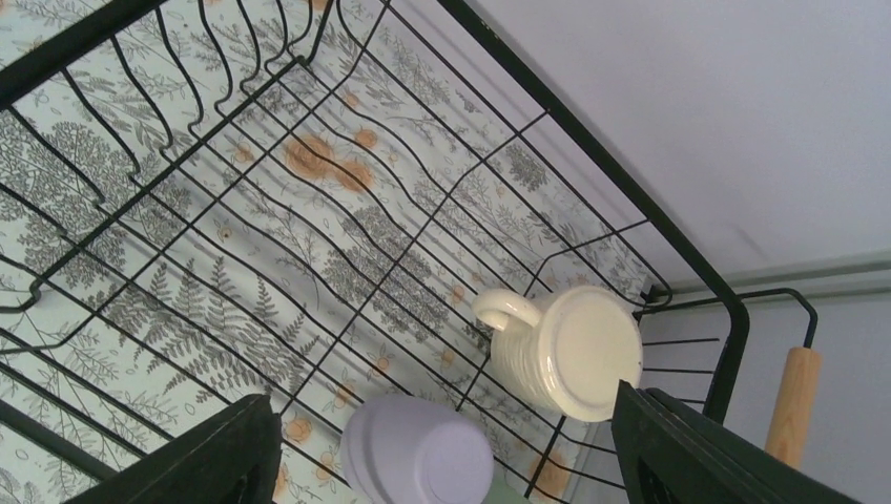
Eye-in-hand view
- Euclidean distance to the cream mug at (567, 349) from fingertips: 25.3 cm.
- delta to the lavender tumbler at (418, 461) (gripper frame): Left by 2.0 cm, down by 13.5 cm, forward by 10.2 cm.
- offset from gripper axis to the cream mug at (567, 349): Right by 8.1 cm, down by 13.2 cm.
